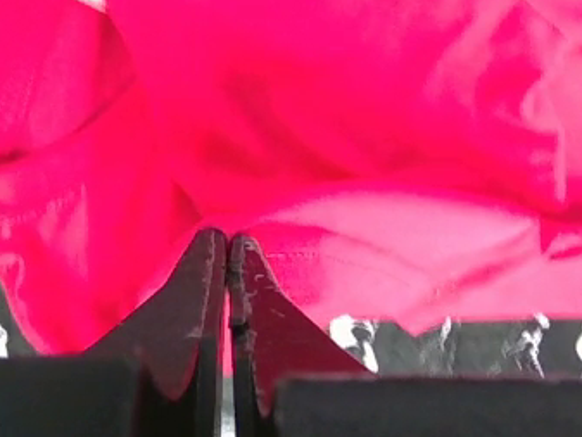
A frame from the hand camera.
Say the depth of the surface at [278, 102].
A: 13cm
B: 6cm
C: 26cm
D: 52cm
C
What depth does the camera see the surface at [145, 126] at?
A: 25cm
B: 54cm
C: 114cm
A
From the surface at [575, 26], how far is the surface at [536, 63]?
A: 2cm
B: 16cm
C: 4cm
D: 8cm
A
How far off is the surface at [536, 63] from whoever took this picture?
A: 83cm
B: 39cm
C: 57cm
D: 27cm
D
